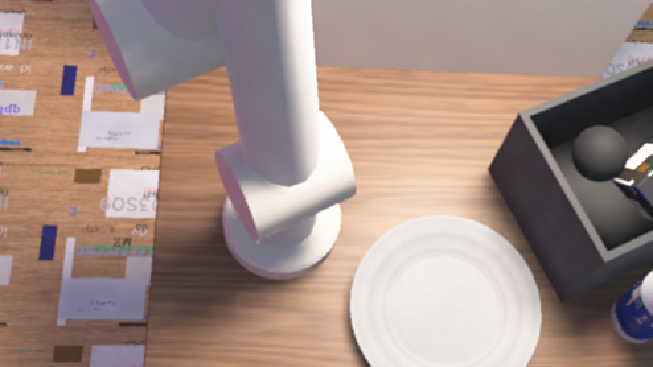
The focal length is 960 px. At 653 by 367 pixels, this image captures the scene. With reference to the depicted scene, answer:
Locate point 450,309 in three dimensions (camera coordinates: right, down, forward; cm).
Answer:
(15.2, 15.6, 118.8)

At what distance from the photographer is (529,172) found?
1.146 m

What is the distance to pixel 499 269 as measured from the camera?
1205mm

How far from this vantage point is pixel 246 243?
1171 millimetres

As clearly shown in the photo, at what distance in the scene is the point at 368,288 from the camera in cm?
118.2

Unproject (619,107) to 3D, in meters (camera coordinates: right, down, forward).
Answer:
(0.388, -0.100, 1.249)

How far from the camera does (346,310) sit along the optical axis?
1.184 metres

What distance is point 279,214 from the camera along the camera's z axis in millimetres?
1023

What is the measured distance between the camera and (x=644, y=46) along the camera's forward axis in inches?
84.02

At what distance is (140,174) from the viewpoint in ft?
6.353

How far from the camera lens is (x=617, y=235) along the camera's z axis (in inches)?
48.85

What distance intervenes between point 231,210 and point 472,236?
30.2 centimetres

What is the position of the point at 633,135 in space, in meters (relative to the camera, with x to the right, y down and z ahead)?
(0.424, -0.066, 1.299)
